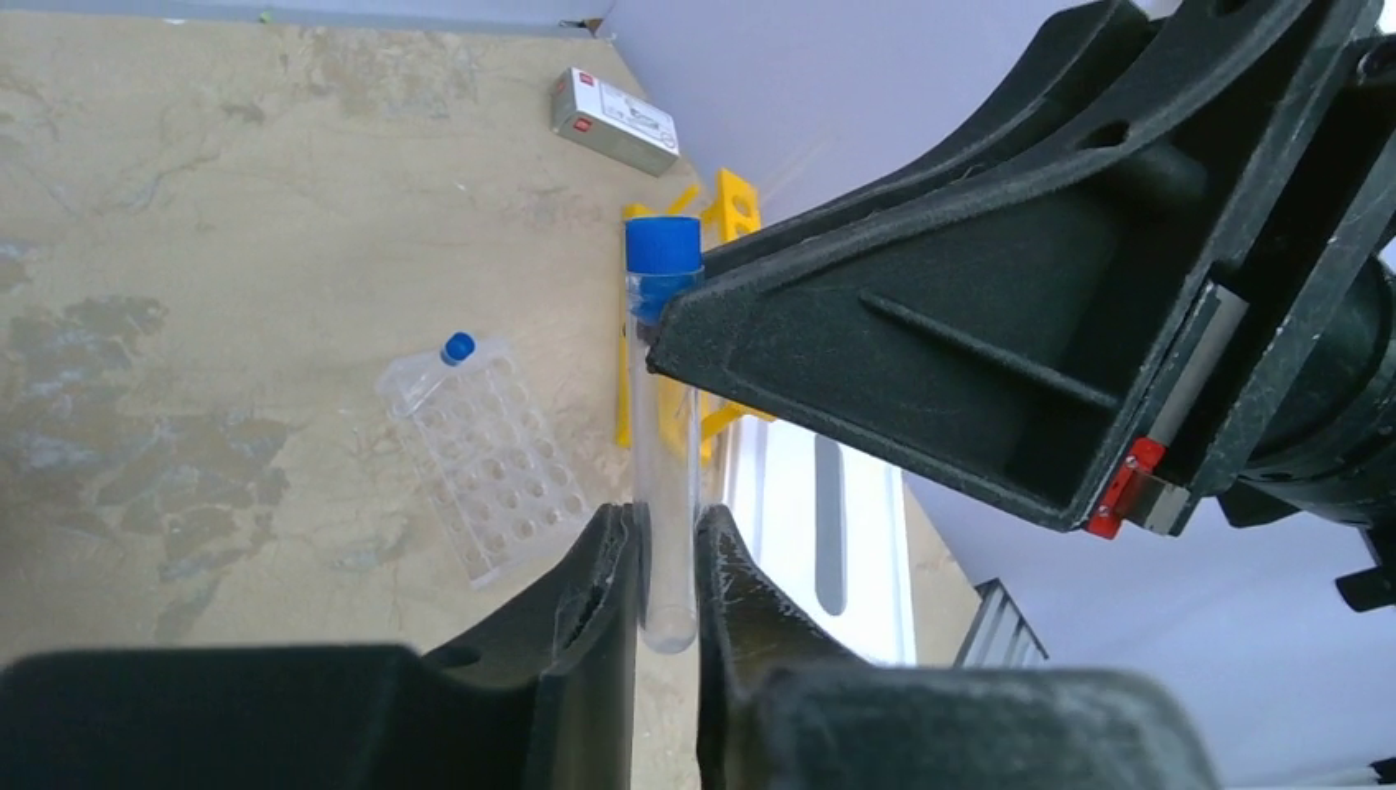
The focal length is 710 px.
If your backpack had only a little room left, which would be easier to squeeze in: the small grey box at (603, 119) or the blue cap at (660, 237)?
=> the blue cap
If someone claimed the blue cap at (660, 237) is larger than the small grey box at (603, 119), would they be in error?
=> yes
